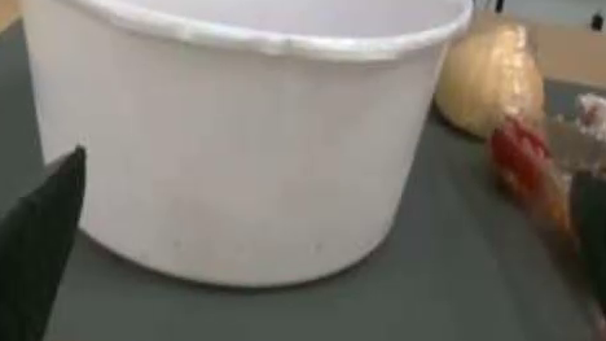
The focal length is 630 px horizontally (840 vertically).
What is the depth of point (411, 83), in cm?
25.2
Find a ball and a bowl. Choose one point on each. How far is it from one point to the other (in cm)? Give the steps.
Ball: at (488, 81), depth ≈ 42.0 cm
Bowl: at (227, 108), depth ≈ 22.4 cm
Gap across the image ≈ 16.4 cm
Depth gap = 42.0 - 22.4 = 19.6 cm
Straight-line distance = √(gap across the image² + depth gap²) = √(16.4² + 19.6²) = 25.6 cm
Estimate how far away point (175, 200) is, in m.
0.245
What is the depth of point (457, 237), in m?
0.328
